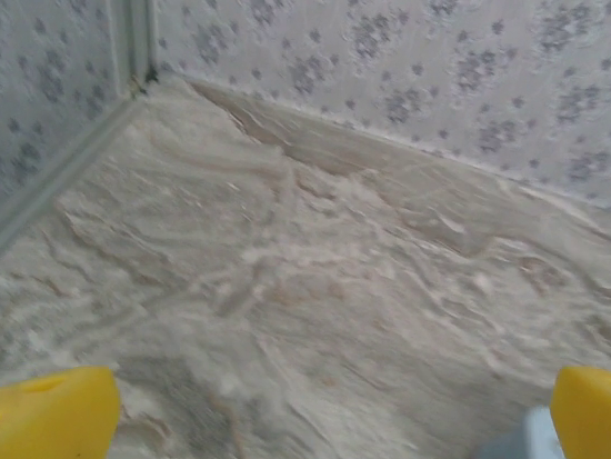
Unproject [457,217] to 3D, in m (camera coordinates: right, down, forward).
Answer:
(0.155, -0.012, 0.438)

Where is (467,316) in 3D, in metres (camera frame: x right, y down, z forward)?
(0.135, 0.072, 0.357)

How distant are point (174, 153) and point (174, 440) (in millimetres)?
258

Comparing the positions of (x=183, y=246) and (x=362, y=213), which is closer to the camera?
(x=183, y=246)

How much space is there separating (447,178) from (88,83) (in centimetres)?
40.1

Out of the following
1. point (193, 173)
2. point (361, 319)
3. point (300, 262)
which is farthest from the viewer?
point (193, 173)

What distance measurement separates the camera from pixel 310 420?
27.8 centimetres

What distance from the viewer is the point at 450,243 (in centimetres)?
41.1

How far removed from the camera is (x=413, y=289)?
1.198ft

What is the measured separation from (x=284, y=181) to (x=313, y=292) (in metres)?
0.127

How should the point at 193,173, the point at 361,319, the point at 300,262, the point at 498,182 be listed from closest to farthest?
1. the point at 361,319
2. the point at 300,262
3. the point at 193,173
4. the point at 498,182

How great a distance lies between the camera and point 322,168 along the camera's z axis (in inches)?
17.66

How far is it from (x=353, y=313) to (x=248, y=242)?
4.11 inches

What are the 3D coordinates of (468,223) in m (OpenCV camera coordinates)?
(0.165, -0.006, 0.435)

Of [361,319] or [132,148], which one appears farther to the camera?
[132,148]

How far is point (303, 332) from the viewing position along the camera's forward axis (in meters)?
0.319

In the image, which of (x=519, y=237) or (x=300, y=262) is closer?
(x=300, y=262)

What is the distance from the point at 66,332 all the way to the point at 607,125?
21.47 inches

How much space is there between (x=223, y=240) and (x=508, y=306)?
251 mm

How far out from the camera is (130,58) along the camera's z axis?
51.0cm

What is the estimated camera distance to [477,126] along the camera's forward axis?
1.625 ft

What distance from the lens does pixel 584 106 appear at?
45.0 cm

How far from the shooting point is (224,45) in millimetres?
501
